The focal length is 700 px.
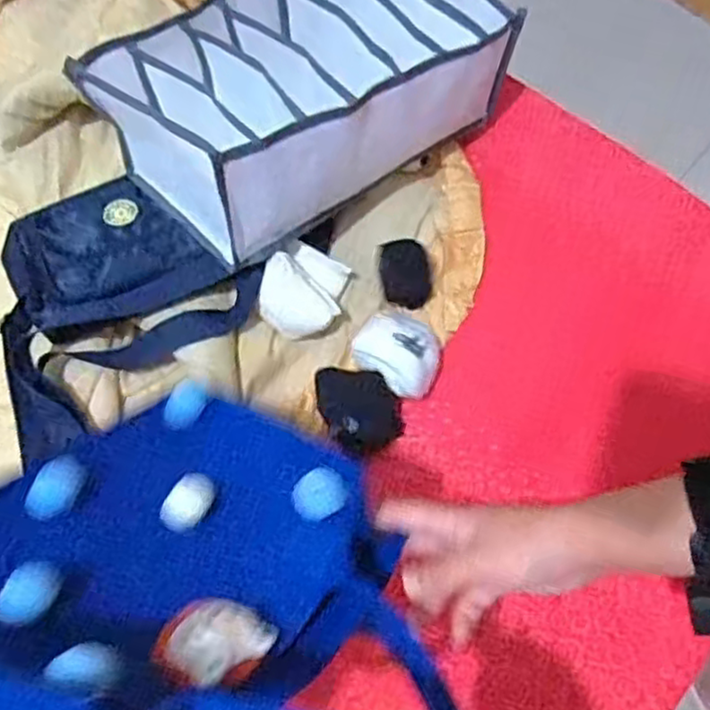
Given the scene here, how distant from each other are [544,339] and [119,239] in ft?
1.408

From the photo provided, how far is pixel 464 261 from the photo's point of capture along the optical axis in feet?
2.491

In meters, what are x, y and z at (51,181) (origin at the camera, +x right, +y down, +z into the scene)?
(-0.293, -0.159, 0.736)

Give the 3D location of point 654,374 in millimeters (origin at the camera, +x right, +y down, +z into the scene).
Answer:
(305, 26, 694)

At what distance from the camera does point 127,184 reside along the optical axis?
728 mm

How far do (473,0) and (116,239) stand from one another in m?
0.416

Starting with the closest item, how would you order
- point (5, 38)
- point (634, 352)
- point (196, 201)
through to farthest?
point (196, 201) → point (634, 352) → point (5, 38)

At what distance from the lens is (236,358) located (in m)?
0.669

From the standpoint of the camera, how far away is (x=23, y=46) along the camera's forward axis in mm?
866

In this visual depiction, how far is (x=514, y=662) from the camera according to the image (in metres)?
0.583

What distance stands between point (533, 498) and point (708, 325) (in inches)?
10.39

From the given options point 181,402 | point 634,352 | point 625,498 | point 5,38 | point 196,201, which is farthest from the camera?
point 5,38

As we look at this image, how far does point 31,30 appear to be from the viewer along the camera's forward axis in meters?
0.863

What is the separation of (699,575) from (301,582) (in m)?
0.232

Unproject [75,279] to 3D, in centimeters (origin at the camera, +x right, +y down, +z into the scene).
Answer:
(-25.4, -6.1, 67.7)

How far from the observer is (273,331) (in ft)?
2.295

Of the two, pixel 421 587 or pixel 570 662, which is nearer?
pixel 421 587

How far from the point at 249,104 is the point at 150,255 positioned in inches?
6.64

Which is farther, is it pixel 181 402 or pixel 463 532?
pixel 181 402

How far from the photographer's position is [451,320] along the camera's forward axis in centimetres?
73.5

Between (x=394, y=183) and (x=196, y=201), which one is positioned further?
(x=394, y=183)

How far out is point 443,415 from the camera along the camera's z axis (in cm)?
68.7

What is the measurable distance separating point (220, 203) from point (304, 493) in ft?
0.919
